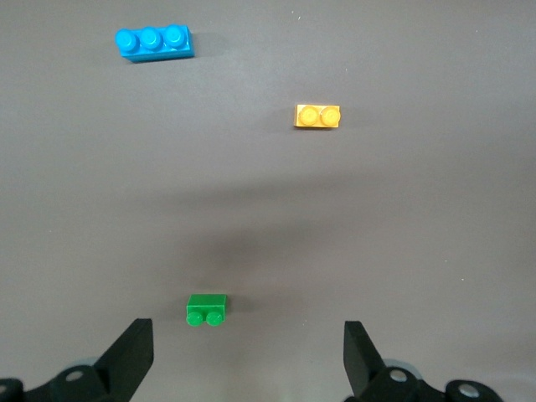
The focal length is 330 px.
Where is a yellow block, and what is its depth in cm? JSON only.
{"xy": [317, 115], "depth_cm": 46.1}
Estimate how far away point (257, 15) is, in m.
0.466
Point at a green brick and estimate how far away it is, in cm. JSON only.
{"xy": [207, 309], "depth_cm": 54.4}
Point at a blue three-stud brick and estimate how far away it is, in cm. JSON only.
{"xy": [155, 43], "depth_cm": 41.6}
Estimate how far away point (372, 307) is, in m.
0.598
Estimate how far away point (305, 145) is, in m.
0.517
